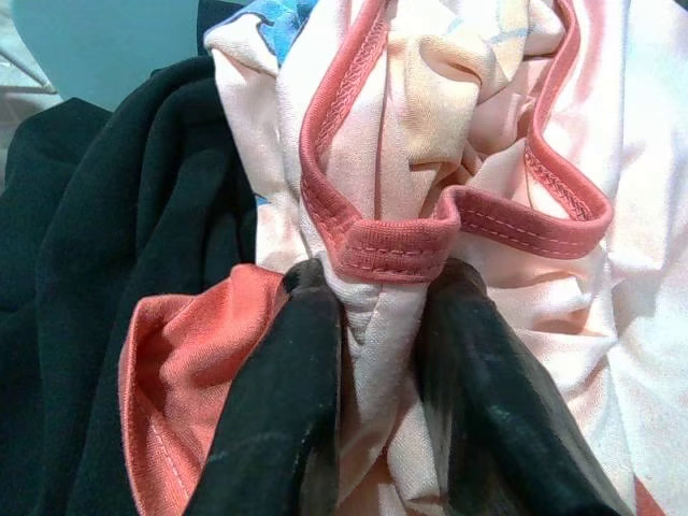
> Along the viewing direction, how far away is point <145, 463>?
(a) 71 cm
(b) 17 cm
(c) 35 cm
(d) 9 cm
d
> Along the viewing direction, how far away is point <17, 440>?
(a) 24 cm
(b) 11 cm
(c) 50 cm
b
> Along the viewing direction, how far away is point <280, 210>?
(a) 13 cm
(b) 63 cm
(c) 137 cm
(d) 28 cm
a
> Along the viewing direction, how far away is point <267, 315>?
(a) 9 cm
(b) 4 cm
a
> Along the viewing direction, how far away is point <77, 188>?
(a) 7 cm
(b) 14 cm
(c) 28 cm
b
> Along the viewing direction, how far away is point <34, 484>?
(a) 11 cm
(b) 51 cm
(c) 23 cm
a
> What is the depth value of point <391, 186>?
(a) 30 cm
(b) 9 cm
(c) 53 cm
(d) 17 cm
b
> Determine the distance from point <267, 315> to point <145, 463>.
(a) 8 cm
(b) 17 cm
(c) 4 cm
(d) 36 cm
c
